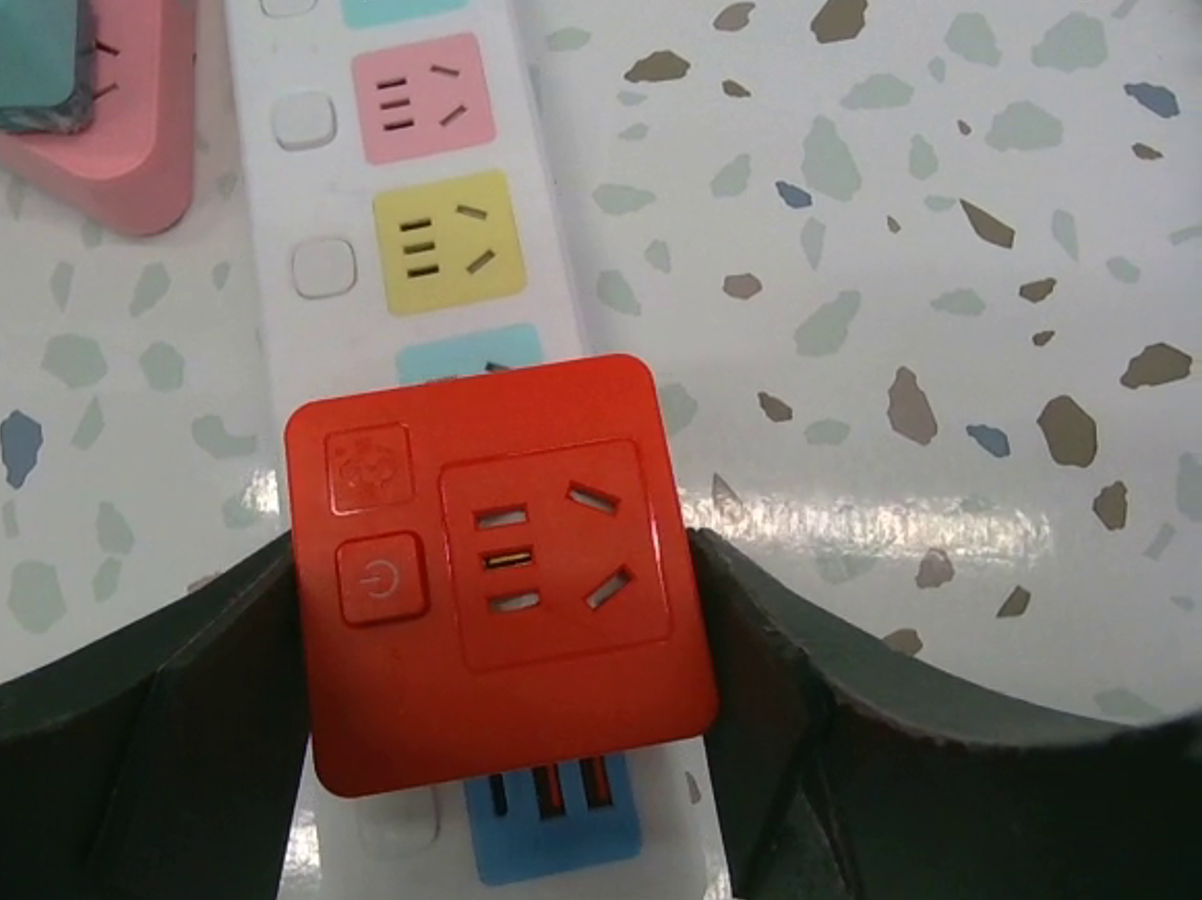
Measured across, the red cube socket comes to 5.7cm.
